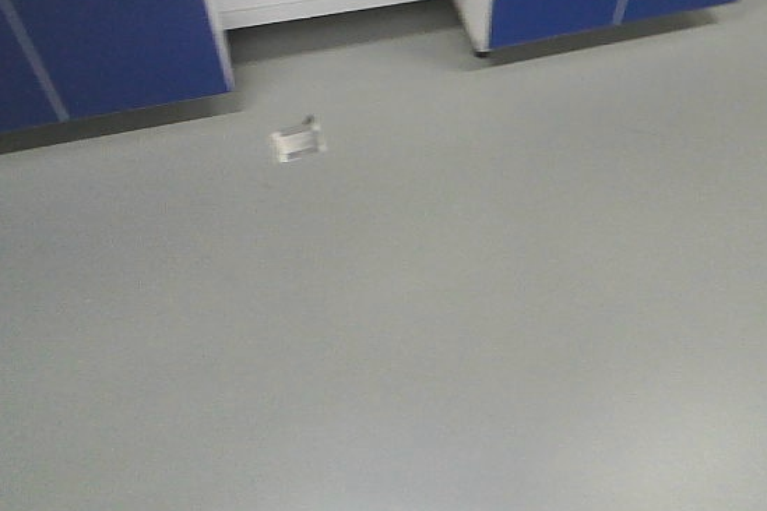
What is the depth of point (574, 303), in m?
1.474
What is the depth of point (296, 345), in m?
1.412
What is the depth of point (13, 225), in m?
1.616
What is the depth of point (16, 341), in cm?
141.8
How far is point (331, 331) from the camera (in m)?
1.431
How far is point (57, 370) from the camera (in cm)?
138.4
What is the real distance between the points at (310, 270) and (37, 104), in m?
0.796
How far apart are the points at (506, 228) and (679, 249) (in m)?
0.398
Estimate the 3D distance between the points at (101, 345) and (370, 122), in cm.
83.7
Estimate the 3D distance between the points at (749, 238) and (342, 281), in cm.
94.4
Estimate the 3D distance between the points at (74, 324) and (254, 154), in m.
0.576
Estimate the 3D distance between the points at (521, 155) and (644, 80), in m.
0.477
